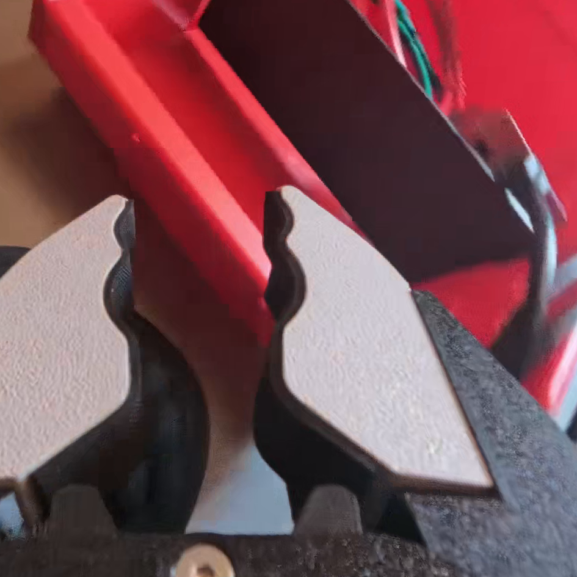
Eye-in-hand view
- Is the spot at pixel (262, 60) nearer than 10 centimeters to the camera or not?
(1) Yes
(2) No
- 2
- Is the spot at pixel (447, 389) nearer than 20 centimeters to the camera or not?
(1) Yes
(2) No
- 1
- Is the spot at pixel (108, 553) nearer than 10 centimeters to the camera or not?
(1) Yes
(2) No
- 1
